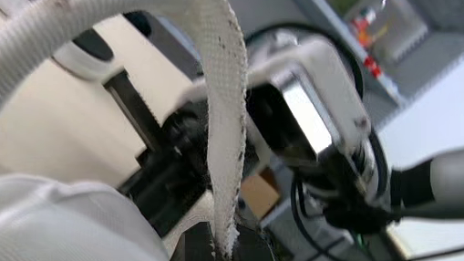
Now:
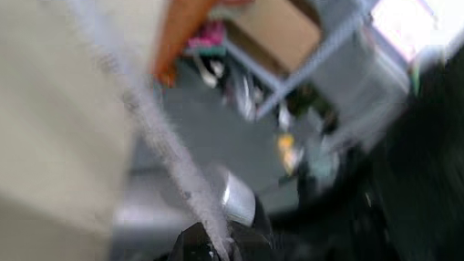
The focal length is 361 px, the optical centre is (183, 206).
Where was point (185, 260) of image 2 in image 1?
on the gripper
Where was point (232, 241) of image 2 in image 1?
on the gripper
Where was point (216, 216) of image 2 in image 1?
moved
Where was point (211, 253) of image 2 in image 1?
on the gripper
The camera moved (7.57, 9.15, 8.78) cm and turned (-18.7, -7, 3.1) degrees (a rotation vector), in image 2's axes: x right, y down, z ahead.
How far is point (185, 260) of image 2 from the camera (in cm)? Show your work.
In image 1: it moves with the camera, so can't triangulate
Depth by eye ≈ 7.6 cm
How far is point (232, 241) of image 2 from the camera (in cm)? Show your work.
In image 1: it moves with the camera, so can't triangulate
Depth by eye ≈ 8.1 cm
